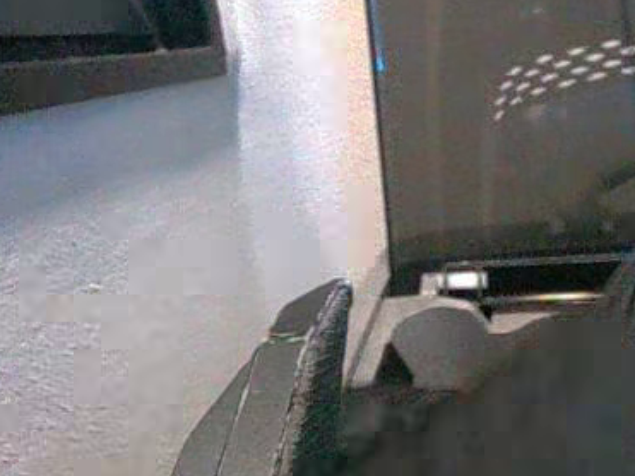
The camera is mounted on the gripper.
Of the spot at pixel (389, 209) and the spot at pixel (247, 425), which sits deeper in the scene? the spot at pixel (389, 209)
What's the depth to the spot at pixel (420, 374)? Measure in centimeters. about 45.3 cm
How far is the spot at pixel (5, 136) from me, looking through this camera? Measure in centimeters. about 40.9 cm
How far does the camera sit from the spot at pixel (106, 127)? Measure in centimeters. about 50.1 cm
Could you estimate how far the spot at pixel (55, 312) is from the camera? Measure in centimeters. about 43.6 cm
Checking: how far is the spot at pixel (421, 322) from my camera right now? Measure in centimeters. about 46.7 cm
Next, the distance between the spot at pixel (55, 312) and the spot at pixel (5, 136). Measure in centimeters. about 10.6 cm
